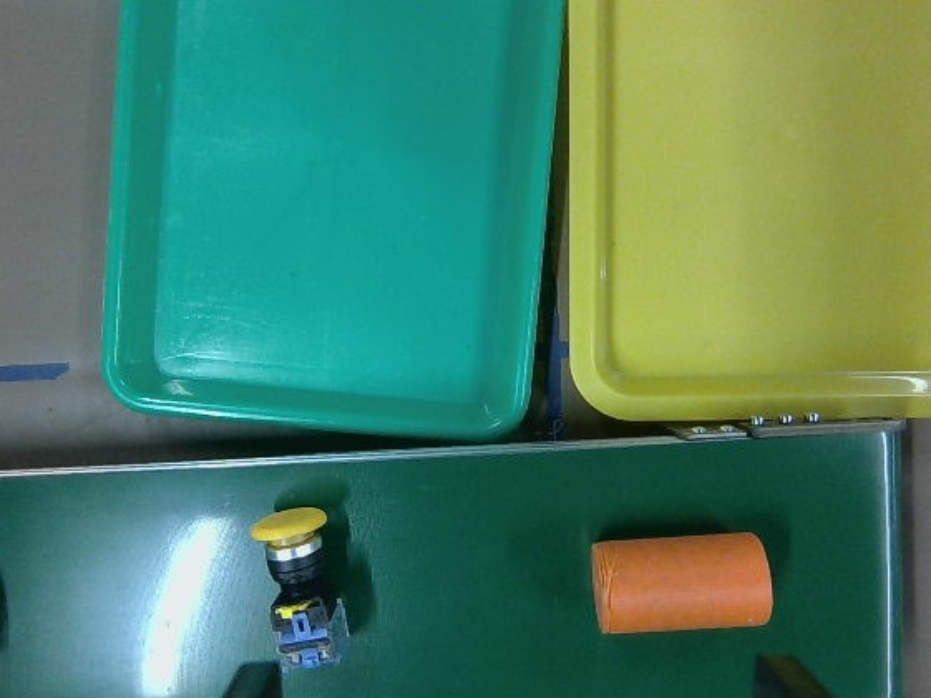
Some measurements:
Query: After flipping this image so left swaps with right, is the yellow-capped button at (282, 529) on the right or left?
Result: Right
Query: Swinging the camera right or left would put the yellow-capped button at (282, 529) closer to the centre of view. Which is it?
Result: Left
